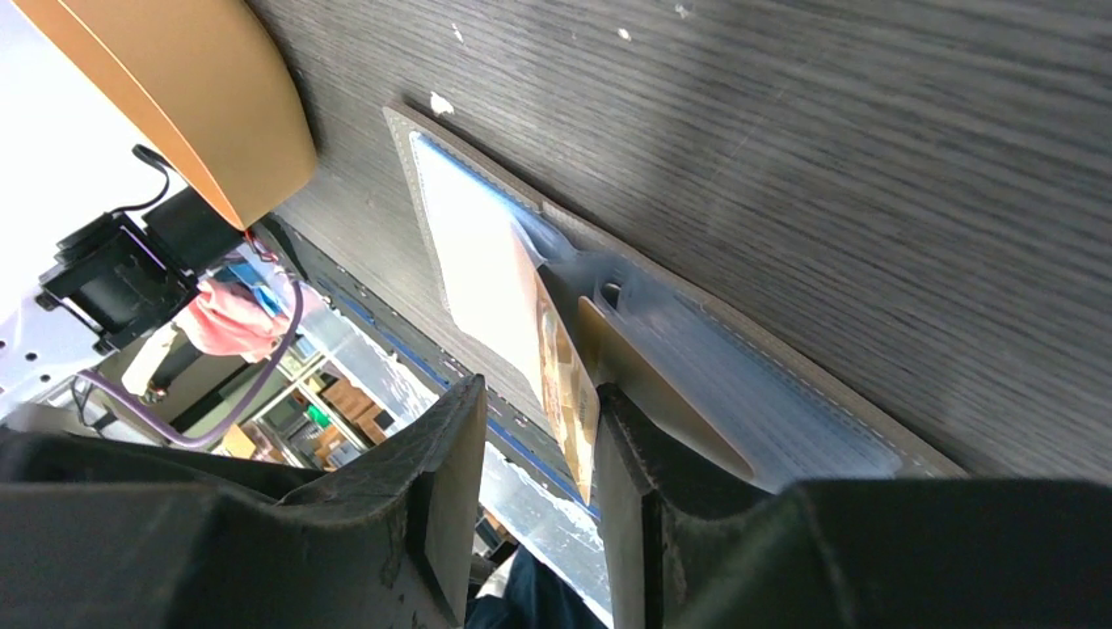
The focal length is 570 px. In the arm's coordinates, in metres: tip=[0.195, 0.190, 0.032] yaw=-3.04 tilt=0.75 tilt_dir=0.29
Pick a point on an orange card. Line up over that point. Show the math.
Orange card: pixel (568, 372)
Where the gripper would land: (557, 371)
Error right in the picture: about 0.003 m
Error up in the picture: about 0.005 m
Picture right, in the arm's axes = (cos(yaw), sin(yaw)) = (cos(-3.04), sin(-3.04)) = (-0.995, -0.101)
Picture up, in the arm's axes = (-sin(yaw), cos(yaw)) = (0.101, -0.995)
Move = error right * picture right + error up * picture up = 0.003 * (-0.995, -0.101) + 0.005 * (0.101, -0.995) = (-0.002, -0.005) m
New position = tip + move = (0.195, 0.190) + (-0.002, -0.005) = (0.193, 0.185) m
Distance to move = sqrt((-0.002)^2 + (-0.005)^2) = 0.005 m
Lined up to begin with (within 0.02 m)? 0.005 < 0.02, so yes
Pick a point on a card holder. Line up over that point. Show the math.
Card holder: pixel (774, 393)
Where the gripper would land: (557, 371)
Error right in the picture: about 0.046 m
Error up in the picture: about 0.035 m (measured parallel to the ground, though from here the point appears below the landing spot)
Picture right, in the arm's axes = (cos(yaw), sin(yaw)) = (cos(-3.04), sin(-3.04)) = (-0.995, -0.101)
Picture up, in the arm's axes = (-sin(yaw), cos(yaw)) = (0.101, -0.995)
Move = error right * picture right + error up * picture up = 0.046 * (-0.995, -0.101) + 0.035 * (0.101, -0.995) = (-0.042, -0.039) m
New position = tip + move = (0.195, 0.190) + (-0.042, -0.039) = (0.153, 0.151) m
Distance to move = sqrt((-0.042)^2 + (-0.039)^2) = 0.057 m
Lined up to begin with (within 0.02 m)? 0.057 >= 0.02, so no
